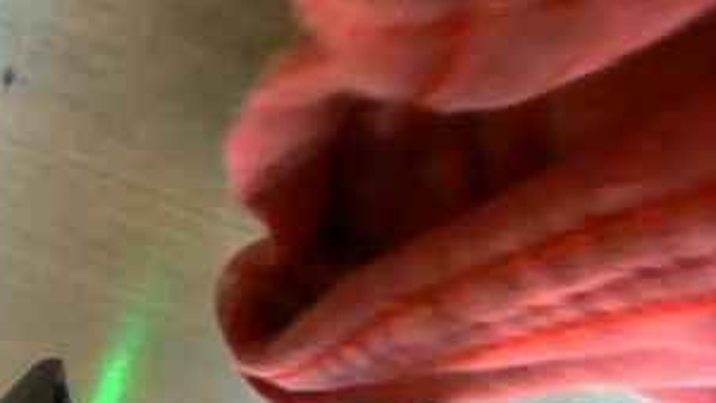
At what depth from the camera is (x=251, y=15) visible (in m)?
0.07

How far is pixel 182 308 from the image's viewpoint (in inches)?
5.31

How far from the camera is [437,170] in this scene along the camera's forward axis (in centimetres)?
7.8

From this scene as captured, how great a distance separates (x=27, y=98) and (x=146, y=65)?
0.065 feet

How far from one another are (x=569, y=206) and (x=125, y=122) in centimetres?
4.9

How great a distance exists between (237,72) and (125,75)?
0.01 metres

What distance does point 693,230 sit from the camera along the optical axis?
0.07 metres

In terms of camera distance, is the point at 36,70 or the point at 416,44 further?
the point at 36,70

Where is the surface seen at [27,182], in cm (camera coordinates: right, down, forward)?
(-4.7, -0.2, 10.5)

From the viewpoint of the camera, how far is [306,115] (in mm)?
75

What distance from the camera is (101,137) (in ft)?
0.30

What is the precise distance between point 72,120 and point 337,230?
3.4 centimetres

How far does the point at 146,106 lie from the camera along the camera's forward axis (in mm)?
84

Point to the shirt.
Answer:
[442, 287]

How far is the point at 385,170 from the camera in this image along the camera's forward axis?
3.16 inches

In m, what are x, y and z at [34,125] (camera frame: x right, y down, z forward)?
(-0.041, -0.009, 0.092)

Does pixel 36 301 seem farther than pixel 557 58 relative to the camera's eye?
Yes

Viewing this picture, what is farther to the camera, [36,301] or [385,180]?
[36,301]
